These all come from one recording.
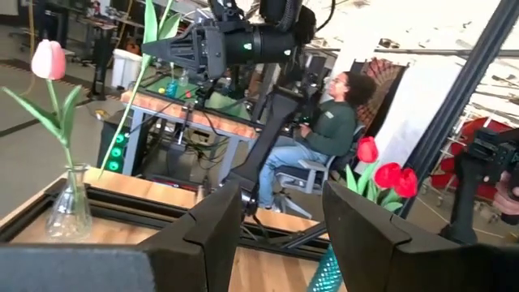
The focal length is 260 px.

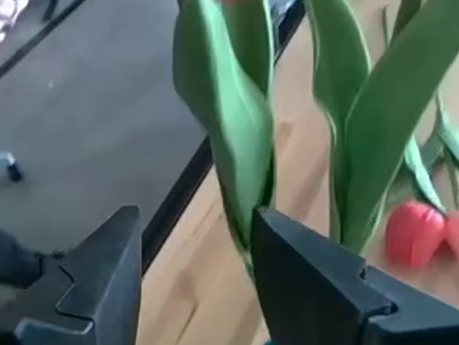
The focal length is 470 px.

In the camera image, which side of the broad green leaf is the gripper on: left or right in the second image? left
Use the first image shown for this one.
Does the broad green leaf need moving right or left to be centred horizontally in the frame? right
